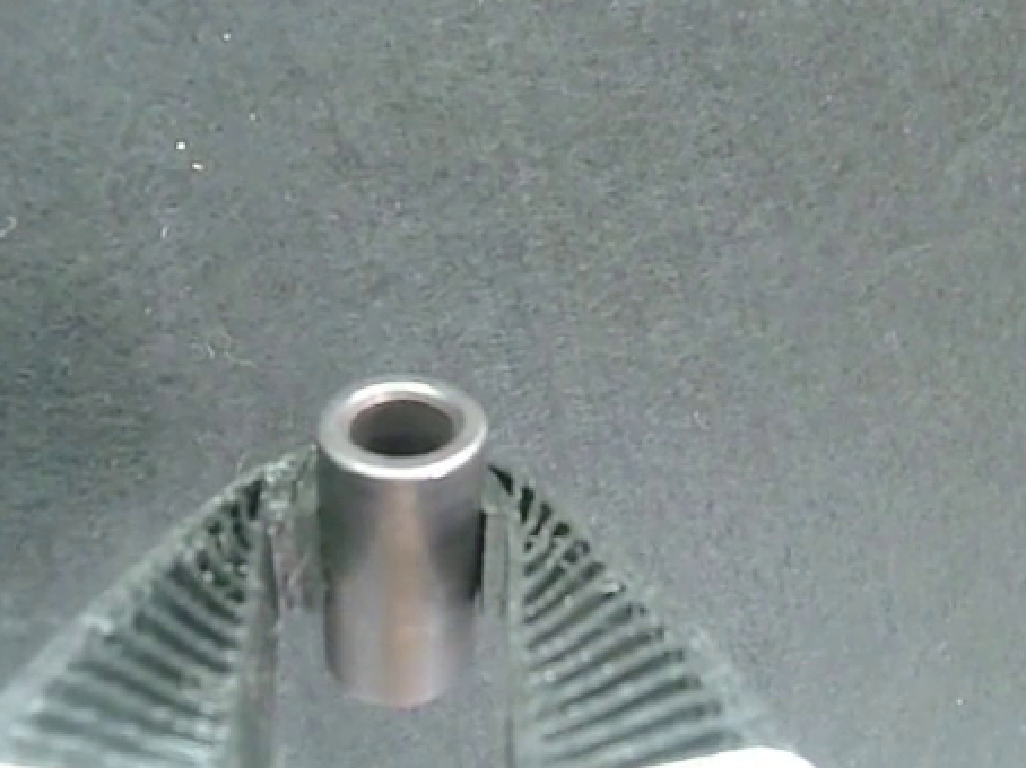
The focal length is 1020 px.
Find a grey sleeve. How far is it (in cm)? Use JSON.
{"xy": [401, 574], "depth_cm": 11.7}
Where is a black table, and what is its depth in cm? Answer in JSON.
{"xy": [724, 89], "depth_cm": 21.1}
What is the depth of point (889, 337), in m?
0.222
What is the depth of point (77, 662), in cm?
9.0
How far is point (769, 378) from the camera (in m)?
0.211
